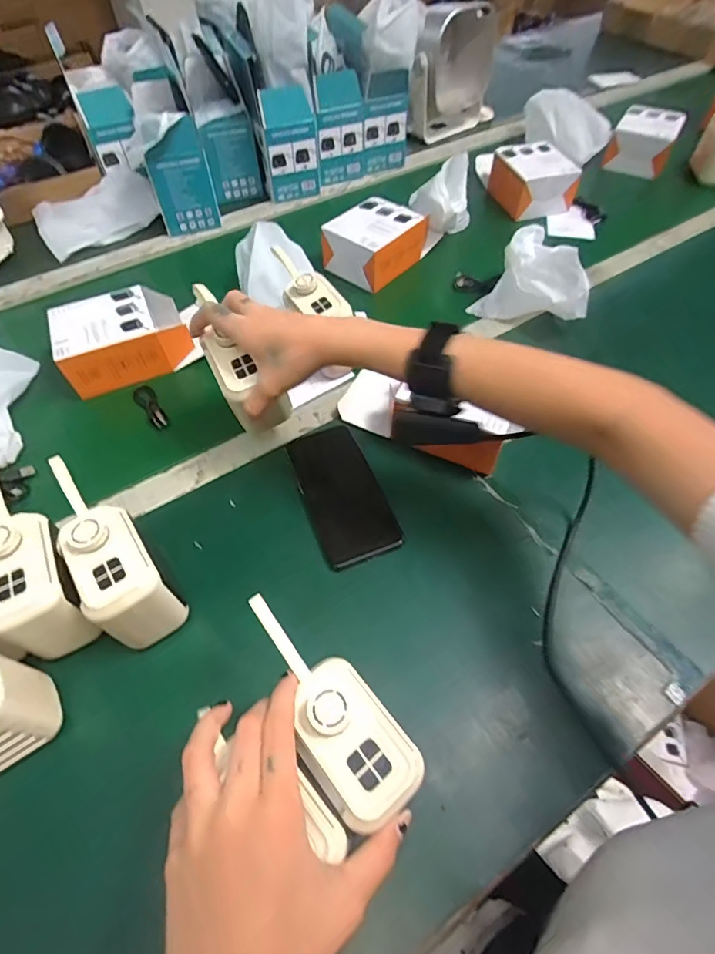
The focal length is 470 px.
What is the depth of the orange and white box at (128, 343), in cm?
56.9
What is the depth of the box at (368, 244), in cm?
67.7
